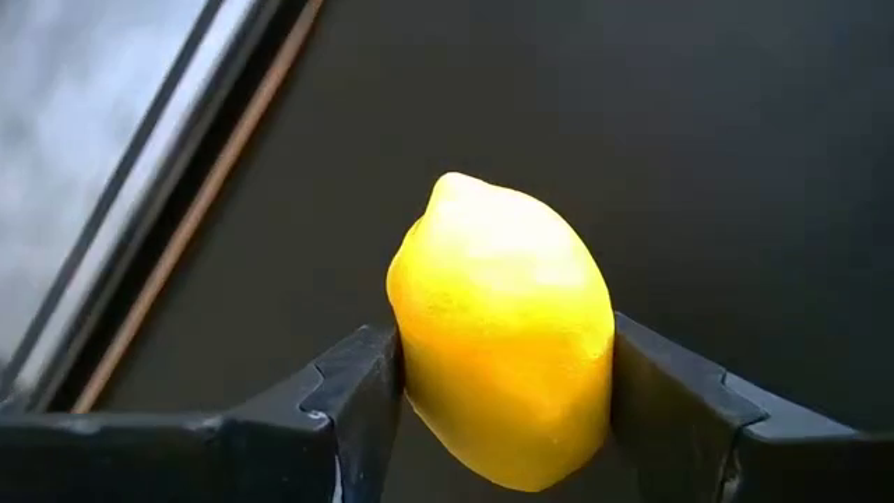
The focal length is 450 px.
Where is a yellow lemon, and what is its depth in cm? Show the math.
Location: (497, 294)
Edges: (404, 349), (611, 309)
Apparent span = √((611 - 404)² + (349 - 309)²) = 211 px
Physical span ≈ 4.4 cm
Distance = focal length × physical span / apparent span = 450 × 4.4 / 211 = 9.4 cm
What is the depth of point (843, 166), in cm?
18.3
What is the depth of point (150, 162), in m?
0.28
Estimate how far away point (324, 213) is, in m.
0.25
